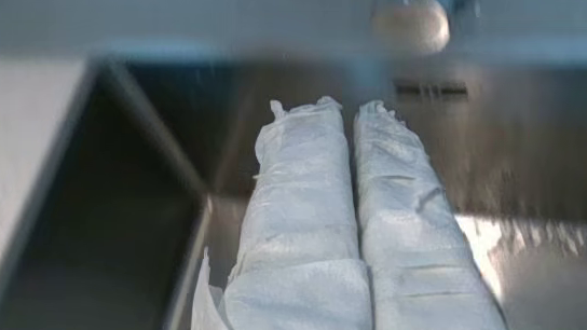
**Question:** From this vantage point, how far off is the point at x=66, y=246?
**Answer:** It's about 18.4 in away.

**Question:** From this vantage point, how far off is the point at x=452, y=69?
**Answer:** It's about 17.4 in away.

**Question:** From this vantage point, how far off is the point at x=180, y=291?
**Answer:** It's about 24.1 in away.

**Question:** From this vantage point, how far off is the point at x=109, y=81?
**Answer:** It's about 20.3 in away.

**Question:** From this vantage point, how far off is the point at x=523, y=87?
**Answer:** It's about 17.4 in away.

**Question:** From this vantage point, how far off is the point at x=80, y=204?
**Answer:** It's about 19.0 in away.

